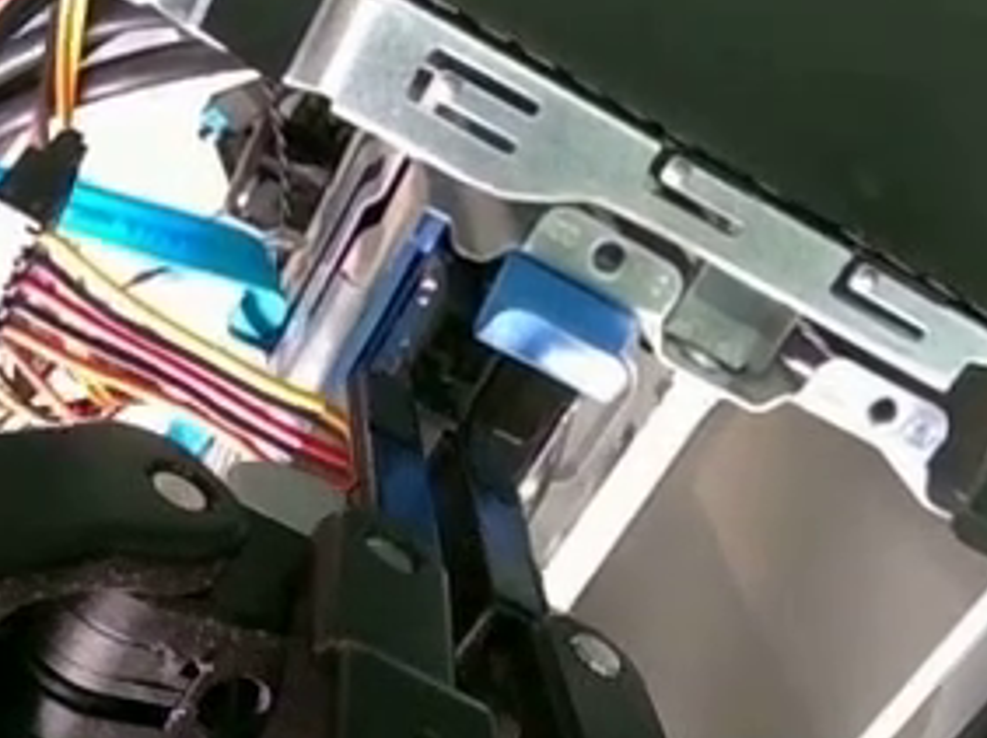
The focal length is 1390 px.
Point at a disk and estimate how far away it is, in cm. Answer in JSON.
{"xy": [547, 316], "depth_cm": 14.5}
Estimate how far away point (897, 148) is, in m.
0.125
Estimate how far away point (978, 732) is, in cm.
15.7
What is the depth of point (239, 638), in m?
0.111
